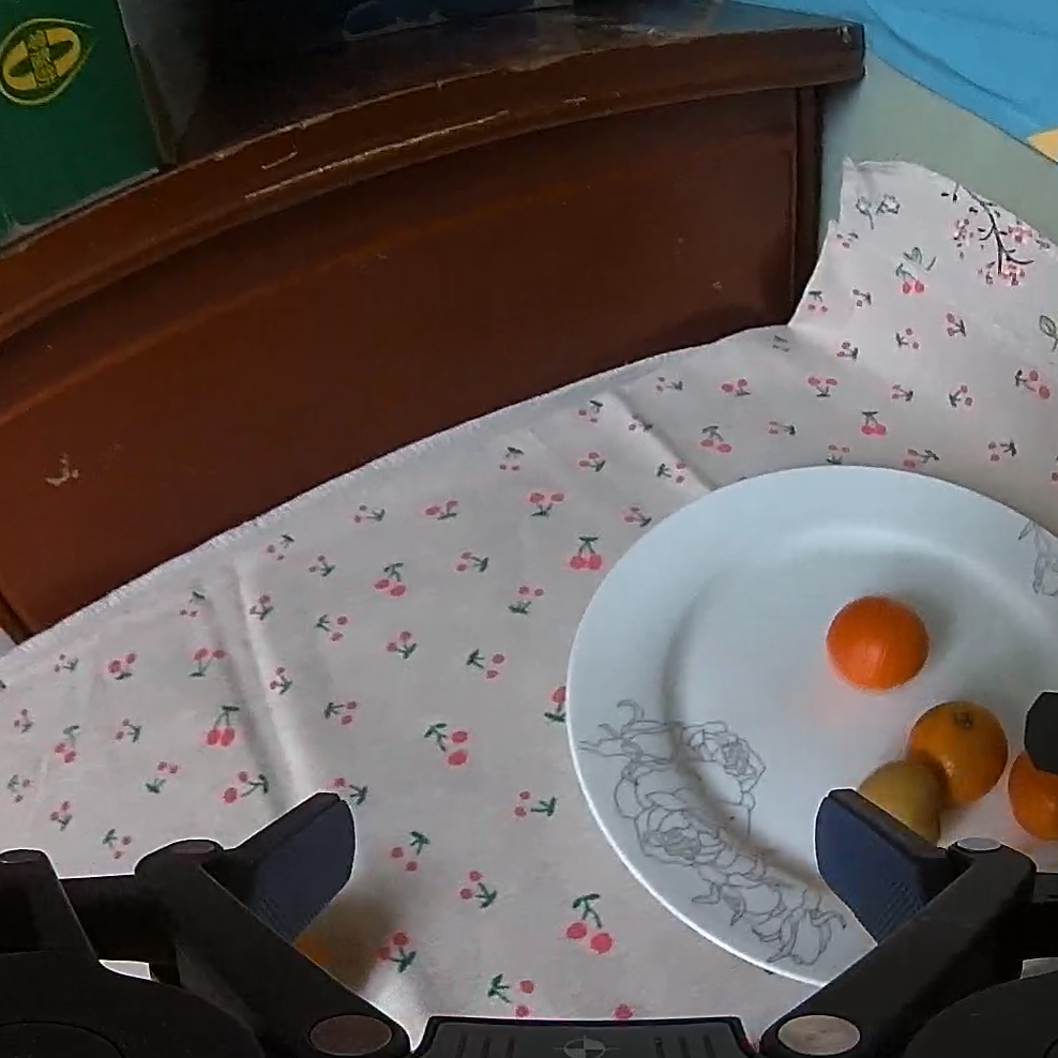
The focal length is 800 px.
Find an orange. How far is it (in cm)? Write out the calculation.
Location: (874, 645)
Edge pixels: (877, 596), (877, 690)
Size in the image = 690 − 596 = 94 px
Physical size ≈ 3.0 cm
Depth = focal length × physical size ÷ size in the image = 800 × 3.0 ÷ 94 = 25.5 cm
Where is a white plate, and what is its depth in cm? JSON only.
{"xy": [713, 727], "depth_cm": 25.1}
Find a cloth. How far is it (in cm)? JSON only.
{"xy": [368, 645], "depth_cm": 29.1}
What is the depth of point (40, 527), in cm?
28.3
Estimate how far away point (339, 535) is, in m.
0.329
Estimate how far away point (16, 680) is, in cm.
29.2
